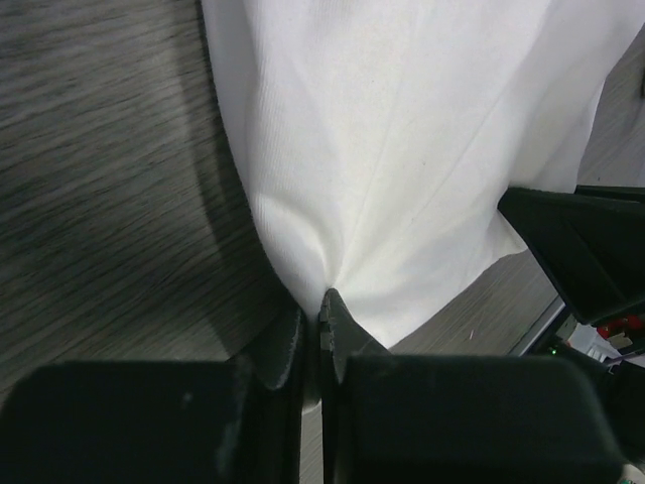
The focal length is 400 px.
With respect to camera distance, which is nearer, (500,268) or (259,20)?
(259,20)

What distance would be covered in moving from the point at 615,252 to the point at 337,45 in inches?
6.64

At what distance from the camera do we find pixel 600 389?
0.108 ft

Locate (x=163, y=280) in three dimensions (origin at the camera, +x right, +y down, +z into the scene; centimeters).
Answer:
(-4.5, 1.0, 11.2)

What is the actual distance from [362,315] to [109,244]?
0.101 meters

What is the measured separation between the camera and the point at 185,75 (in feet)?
0.312

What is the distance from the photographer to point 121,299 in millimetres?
106

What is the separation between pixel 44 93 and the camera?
0.259ft

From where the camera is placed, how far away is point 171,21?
0.089 meters

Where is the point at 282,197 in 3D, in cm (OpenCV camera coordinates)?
(-1.2, -1.4, 11.6)

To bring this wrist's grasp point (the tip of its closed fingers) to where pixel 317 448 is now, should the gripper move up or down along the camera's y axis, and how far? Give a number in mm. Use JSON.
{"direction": "down", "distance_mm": 90}

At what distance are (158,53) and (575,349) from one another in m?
0.494

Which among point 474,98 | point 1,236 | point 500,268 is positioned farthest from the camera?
point 500,268

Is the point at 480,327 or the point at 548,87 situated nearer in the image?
the point at 548,87

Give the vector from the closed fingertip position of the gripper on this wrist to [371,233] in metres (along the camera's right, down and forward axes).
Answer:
(0.022, -0.022, 0.003)

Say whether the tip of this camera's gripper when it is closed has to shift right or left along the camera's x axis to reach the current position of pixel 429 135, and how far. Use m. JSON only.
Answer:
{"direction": "right", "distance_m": 0.045}

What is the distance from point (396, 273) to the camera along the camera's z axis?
0.171 metres

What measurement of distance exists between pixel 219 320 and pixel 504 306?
26.8 centimetres

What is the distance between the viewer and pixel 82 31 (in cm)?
7.9

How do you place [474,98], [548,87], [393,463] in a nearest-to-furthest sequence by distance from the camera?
[393,463], [474,98], [548,87]

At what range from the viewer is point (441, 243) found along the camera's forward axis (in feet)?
0.615

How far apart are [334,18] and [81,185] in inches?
3.14

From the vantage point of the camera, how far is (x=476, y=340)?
0.310 meters

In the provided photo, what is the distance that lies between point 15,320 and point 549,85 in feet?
0.771

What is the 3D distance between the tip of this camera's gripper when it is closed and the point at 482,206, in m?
0.107

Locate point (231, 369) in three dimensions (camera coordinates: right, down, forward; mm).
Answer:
(-9, 12, 38)

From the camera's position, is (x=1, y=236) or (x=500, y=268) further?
(x=500, y=268)
